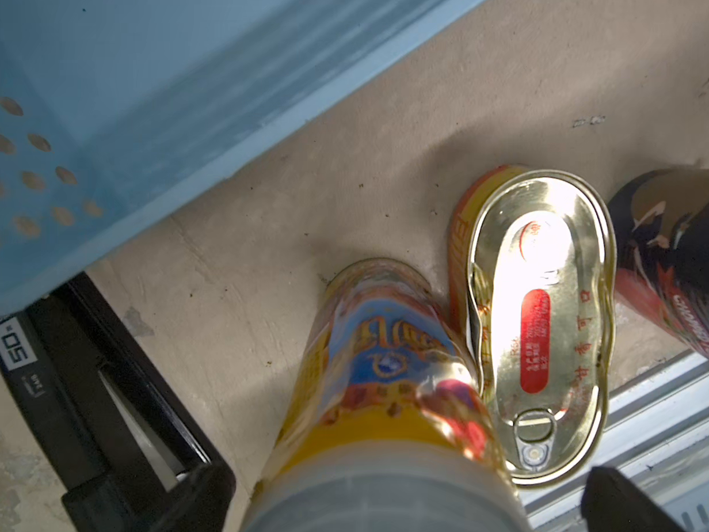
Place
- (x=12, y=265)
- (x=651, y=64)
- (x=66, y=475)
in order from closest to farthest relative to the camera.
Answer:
(x=12, y=265)
(x=651, y=64)
(x=66, y=475)

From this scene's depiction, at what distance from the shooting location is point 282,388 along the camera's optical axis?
223 millimetres

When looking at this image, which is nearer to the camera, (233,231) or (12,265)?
(12,265)

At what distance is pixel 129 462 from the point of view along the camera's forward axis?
0.195 meters

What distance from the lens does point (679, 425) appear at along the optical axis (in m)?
0.215

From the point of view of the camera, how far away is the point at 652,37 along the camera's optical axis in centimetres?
16.2

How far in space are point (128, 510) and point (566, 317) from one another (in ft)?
0.684

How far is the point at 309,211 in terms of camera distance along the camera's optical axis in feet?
0.641

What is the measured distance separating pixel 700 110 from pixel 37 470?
1.307 ft

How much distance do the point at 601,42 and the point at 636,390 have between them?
184mm

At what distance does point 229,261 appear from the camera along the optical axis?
20.5 cm

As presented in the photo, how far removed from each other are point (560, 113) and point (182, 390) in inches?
9.38

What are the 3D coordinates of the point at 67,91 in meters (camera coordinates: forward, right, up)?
(0.187, -0.121, 0.071)

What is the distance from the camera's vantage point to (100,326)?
0.211m

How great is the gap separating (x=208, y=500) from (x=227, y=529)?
0.192 metres

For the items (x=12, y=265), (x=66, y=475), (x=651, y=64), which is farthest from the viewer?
(x=66, y=475)

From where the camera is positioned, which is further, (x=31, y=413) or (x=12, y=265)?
(x=31, y=413)

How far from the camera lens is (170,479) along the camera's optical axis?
0.725 ft

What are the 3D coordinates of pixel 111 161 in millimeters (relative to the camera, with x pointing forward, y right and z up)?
(193, -107, 44)

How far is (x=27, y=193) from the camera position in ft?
0.541

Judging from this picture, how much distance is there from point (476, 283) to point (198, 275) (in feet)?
0.451

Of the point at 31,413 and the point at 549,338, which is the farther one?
the point at 31,413

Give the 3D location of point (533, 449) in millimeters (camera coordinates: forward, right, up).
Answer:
(177, 88, -84)
